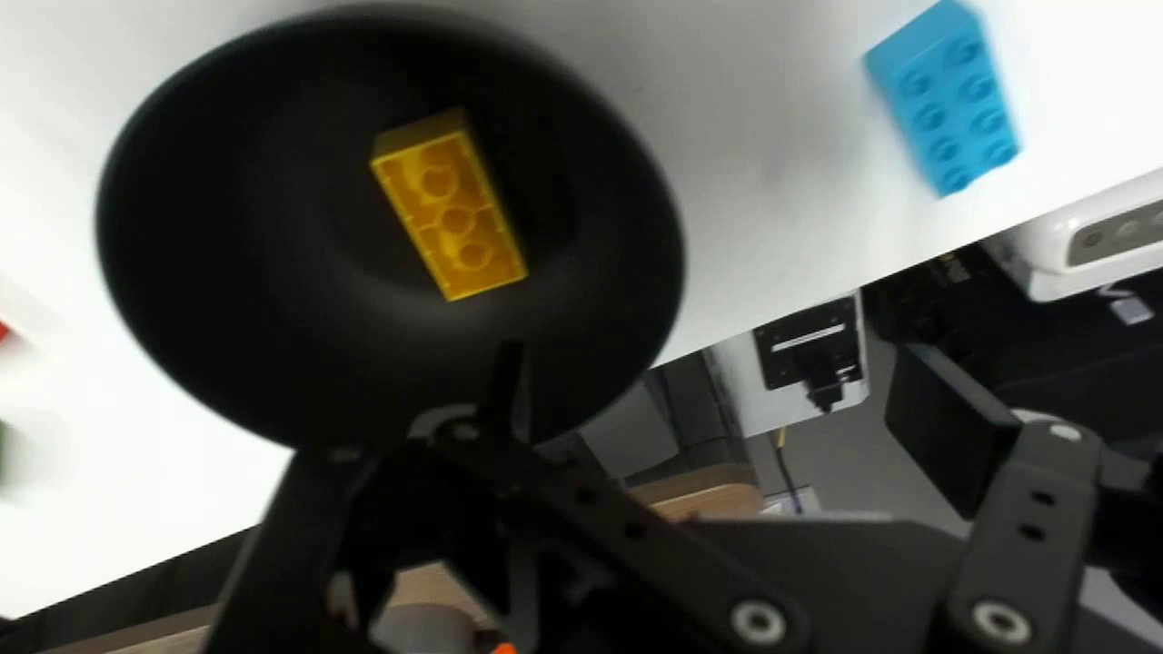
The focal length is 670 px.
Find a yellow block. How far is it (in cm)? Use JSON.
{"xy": [452, 216], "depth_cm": 21.6}
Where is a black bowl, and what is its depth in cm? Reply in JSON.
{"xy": [291, 255], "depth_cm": 25.0}
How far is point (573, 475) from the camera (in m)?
0.094
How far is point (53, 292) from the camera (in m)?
0.267
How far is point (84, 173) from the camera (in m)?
0.236
